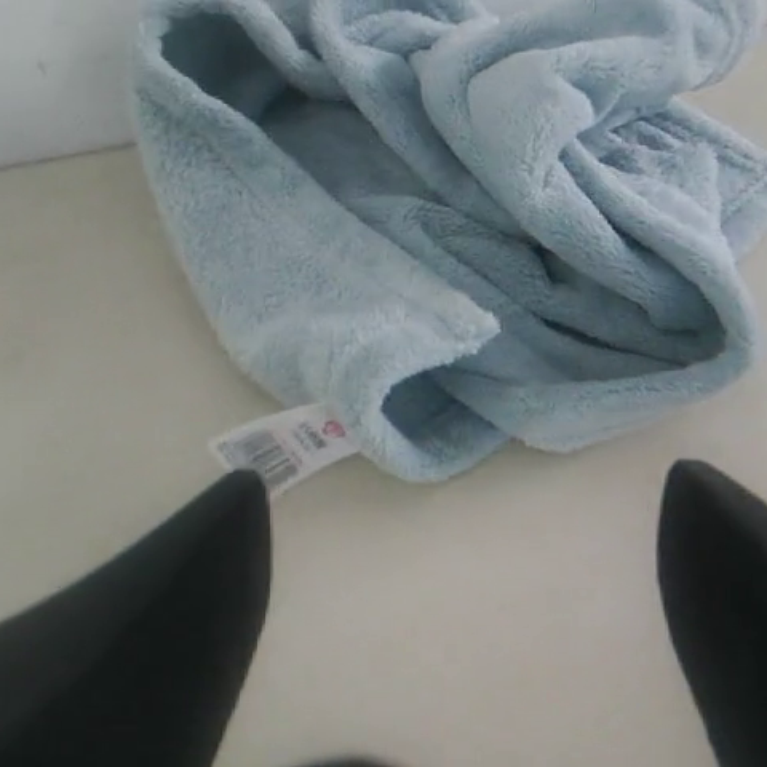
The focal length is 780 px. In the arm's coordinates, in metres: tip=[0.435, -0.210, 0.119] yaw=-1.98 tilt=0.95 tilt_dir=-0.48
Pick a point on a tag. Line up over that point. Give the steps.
Tag: pixel (283, 443)
Where the gripper would land: (431, 706)
Offset right in the image ~ -0.053 m
Offset up in the image ~ 0.083 m
Image right, in the arm's axes = (cos(yaw), sin(yaw)) = (cos(-1.98), sin(-1.98)) = (-0.398, -0.917)
Image up, in the arm's axes = (-sin(yaw), cos(yaw)) = (0.917, -0.398)
Move = offset right * image right + offset up * image up = -0.053 * (-0.398, -0.917) + 0.083 * (0.917, -0.398) = (0.097, 0.016) m
Goal = tip + move = (0.435, -0.210) + (0.097, 0.016) = (0.532, -0.194) m
Length of the move = sqrt(0.097**2 + 0.016**2) = 0.098 m
Lined up to begin with (within 0.02 m)? 0.098 >= 0.02, so no
